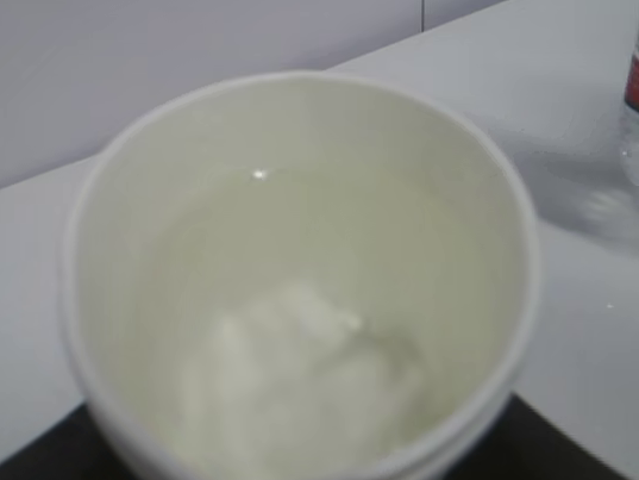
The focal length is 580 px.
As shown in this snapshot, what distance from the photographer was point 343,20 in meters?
0.469

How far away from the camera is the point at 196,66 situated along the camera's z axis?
41.0cm

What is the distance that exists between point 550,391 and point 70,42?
32.0cm

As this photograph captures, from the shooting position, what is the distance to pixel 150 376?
0.344ft

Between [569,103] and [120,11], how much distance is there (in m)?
0.283

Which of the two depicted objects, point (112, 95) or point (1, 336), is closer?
point (1, 336)

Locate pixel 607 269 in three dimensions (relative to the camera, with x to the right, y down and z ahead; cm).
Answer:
(11.9, 1.2, 24.9)

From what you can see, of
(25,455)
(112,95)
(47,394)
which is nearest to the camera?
(25,455)

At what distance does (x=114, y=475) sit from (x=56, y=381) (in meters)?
0.150

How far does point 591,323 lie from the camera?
226mm

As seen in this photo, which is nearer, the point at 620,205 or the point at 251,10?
the point at 620,205

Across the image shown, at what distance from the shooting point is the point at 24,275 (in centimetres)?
27.0

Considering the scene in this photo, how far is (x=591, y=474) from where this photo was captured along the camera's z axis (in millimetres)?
80

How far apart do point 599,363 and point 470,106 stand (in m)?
0.202

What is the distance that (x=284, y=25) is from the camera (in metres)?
0.440

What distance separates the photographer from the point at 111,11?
0.357 metres

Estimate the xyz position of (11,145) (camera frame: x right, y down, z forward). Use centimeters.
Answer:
(-18.7, -5.7, 35.0)

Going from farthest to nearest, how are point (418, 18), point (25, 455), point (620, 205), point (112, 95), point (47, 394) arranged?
point (418, 18) → point (112, 95) → point (620, 205) → point (47, 394) → point (25, 455)

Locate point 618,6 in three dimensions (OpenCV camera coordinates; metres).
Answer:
(0.252, -0.198, 0.503)

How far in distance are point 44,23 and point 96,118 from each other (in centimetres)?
6.5

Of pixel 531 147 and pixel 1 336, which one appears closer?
pixel 1 336

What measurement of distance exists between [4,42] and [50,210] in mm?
102

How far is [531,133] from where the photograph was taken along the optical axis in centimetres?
33.6
